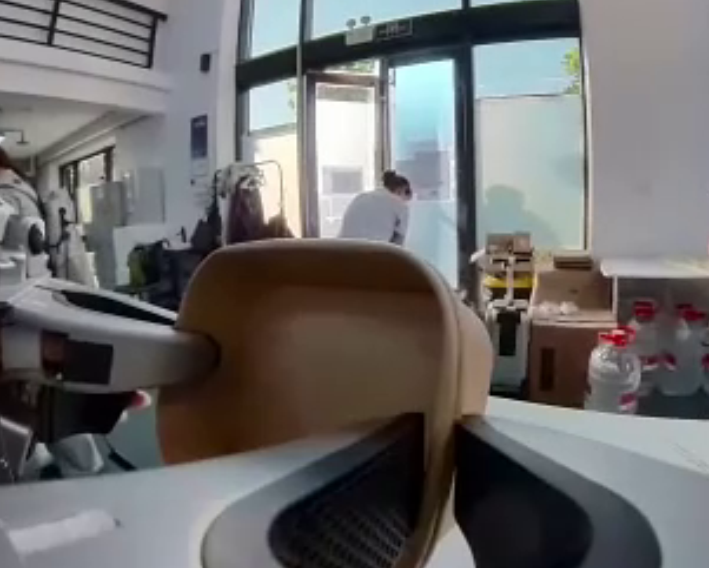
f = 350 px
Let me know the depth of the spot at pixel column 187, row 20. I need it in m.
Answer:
approx. 3.496 metres
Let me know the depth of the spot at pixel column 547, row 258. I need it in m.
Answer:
approx. 2.162 metres
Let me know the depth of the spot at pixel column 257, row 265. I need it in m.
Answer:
approx. 0.168 metres
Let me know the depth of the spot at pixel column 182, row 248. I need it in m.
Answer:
approx. 3.778 metres
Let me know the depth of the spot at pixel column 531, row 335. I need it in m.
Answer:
approx. 1.698 metres
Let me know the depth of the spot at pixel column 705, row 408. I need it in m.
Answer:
approx. 1.297 metres
